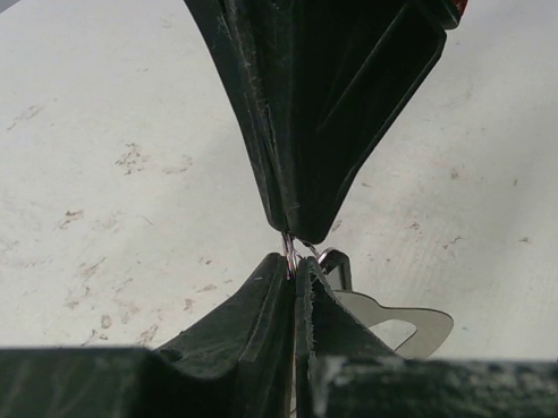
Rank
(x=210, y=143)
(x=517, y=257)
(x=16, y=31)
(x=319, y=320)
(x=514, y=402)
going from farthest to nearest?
(x=16, y=31)
(x=210, y=143)
(x=517, y=257)
(x=319, y=320)
(x=514, y=402)

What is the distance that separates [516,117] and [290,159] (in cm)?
31.1

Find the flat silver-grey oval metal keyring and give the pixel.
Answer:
(360,303)

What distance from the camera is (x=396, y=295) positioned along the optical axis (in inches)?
12.00

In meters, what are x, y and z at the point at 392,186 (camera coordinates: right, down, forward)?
(0.085, -0.017, 0.359)

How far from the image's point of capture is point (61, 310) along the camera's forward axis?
341 mm

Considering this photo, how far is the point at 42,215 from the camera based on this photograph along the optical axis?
1.315 feet

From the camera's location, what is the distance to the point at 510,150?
0.361 metres

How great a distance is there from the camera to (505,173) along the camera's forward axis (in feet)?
1.145

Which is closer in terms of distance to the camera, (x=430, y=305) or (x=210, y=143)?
(x=430, y=305)

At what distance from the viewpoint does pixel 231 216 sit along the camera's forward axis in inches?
14.45

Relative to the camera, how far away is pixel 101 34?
564 millimetres

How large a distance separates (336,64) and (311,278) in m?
0.059

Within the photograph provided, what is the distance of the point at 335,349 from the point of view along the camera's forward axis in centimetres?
7.8

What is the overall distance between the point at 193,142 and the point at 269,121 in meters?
0.297

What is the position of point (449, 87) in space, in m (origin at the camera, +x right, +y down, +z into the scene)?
(0.148, -0.105, 0.416)

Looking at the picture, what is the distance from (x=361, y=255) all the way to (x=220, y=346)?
10.06 inches

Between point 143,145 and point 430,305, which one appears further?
point 143,145
